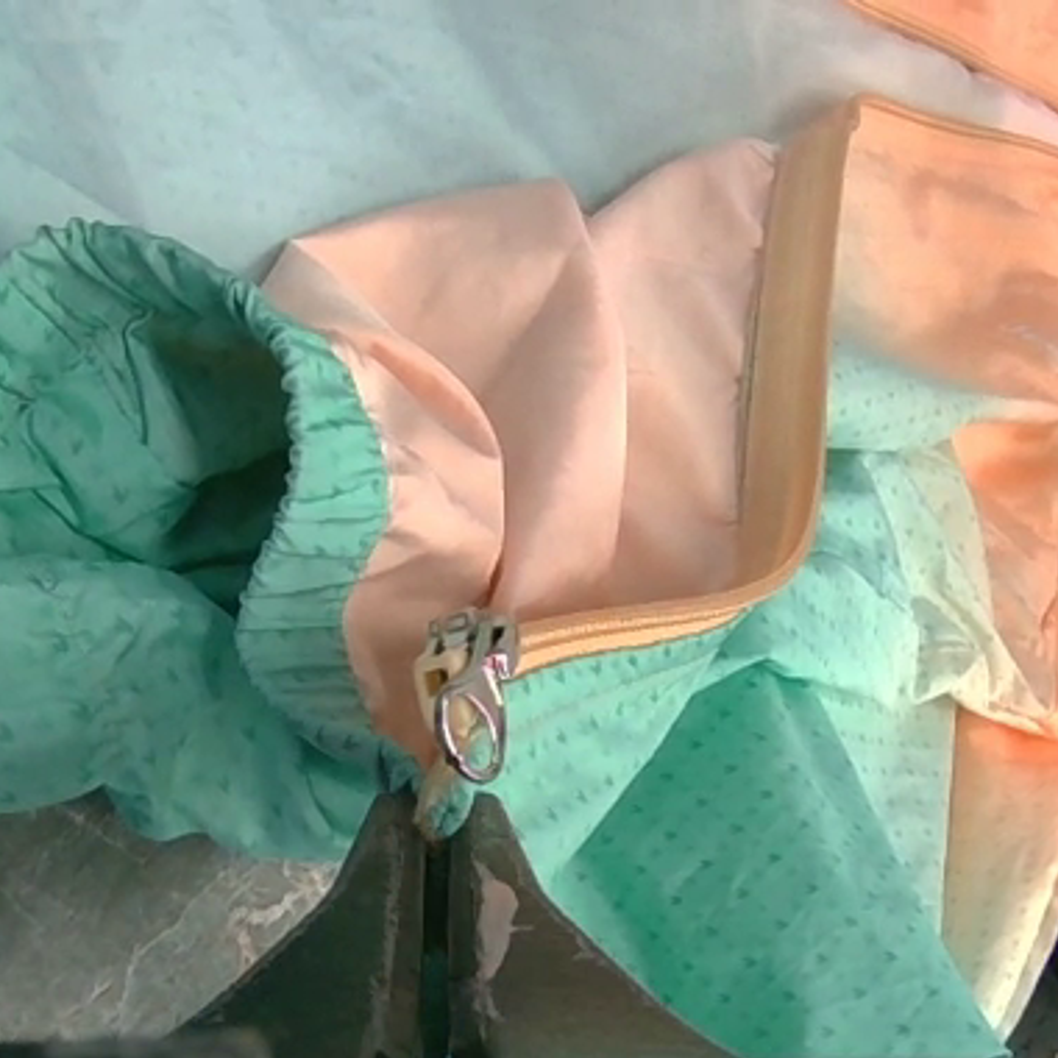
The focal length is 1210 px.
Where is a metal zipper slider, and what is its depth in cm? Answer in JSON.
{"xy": [466, 666], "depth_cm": 12.9}
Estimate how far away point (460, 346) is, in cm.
22.2
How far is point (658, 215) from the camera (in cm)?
28.8
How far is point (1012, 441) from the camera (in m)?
0.434
